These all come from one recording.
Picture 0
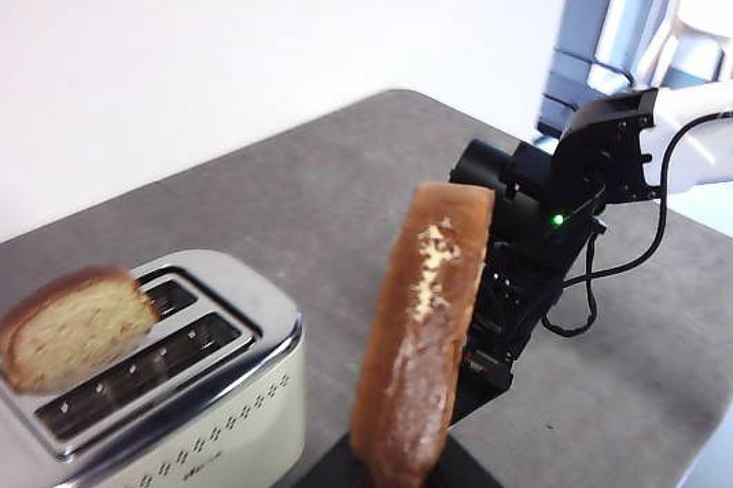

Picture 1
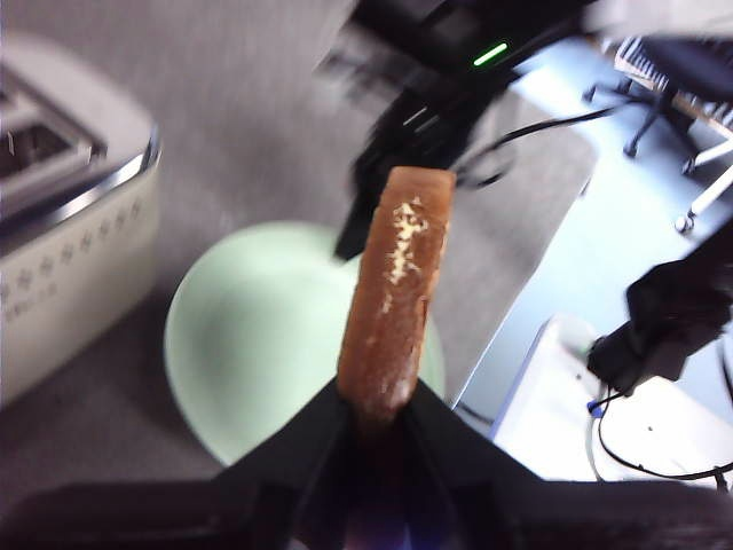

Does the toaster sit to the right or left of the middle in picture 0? left
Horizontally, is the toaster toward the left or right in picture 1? left
